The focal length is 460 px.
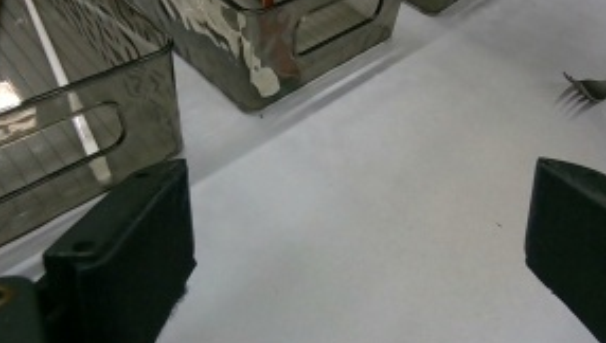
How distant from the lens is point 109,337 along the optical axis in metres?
0.068

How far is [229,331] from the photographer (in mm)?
214

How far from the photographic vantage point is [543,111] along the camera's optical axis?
32.7 cm

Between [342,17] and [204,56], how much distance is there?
5.13 inches

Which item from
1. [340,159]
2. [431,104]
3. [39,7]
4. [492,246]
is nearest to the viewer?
[492,246]

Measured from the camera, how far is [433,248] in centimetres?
24.8

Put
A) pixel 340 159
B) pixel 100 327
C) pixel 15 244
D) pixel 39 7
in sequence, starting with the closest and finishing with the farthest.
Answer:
pixel 100 327 → pixel 15 244 → pixel 340 159 → pixel 39 7

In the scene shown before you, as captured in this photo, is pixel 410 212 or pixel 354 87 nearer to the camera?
pixel 410 212

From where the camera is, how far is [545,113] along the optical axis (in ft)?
1.066

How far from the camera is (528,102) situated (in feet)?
1.087

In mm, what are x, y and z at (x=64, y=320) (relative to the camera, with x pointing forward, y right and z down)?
(67, -33, 21)

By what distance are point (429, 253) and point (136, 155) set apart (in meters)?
0.164

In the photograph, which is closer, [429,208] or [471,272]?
[471,272]

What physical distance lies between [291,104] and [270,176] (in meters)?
0.061

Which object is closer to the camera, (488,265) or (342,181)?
(488,265)

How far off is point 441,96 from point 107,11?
225 mm

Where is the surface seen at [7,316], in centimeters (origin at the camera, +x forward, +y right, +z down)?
(6.0, -3.7, 1.8)

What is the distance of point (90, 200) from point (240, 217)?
0.259ft

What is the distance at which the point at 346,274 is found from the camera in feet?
0.771

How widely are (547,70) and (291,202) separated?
247 millimetres

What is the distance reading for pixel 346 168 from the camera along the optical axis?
27.8 cm

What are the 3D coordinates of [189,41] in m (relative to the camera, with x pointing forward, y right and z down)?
(0.303, -0.074, -0.086)

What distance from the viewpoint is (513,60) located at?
362mm
